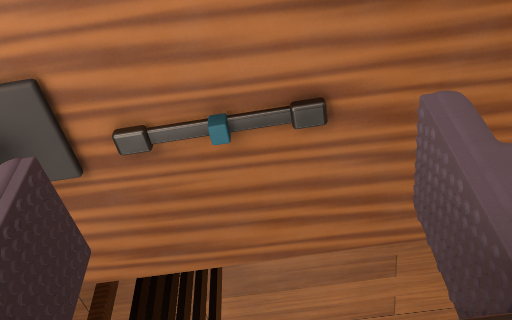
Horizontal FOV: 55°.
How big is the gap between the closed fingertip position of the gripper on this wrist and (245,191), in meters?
0.335

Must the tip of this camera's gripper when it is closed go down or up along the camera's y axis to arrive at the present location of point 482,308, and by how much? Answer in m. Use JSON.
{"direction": "down", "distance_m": 0.022}

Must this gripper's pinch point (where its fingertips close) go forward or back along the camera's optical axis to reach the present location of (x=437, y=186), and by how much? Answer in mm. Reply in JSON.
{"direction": "back", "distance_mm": 19}

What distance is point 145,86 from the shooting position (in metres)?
0.388

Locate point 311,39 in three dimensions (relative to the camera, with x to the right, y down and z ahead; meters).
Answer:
(0.042, -0.091, 0.367)

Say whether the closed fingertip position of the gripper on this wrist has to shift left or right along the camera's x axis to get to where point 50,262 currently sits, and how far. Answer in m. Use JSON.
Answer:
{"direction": "left", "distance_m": 0.046}

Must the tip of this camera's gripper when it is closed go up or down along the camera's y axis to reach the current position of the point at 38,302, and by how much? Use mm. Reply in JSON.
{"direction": "down", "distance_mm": 27}

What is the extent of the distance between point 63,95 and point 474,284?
14.29 inches

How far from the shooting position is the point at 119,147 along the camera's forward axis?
1.347 ft

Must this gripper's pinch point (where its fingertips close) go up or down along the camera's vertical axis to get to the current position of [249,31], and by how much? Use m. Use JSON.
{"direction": "up", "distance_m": 0.101}

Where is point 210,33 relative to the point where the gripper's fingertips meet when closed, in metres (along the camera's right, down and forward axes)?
(-0.028, -0.099, 0.230)

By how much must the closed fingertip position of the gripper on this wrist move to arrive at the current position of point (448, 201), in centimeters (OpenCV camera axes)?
(4.7, 0.3, -2.6)

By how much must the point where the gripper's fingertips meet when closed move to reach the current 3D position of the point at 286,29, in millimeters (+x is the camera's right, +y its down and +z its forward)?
(28, -102, 230)

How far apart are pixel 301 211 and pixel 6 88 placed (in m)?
0.282

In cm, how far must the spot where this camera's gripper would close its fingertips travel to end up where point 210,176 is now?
32.2

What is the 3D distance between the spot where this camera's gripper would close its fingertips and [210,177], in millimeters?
323

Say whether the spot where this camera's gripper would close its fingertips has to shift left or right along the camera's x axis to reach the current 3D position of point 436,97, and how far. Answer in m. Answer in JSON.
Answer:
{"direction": "right", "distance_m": 0.047}

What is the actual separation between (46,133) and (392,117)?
0.289m

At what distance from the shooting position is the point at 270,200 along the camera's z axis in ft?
1.554

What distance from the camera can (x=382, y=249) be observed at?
1.742 metres
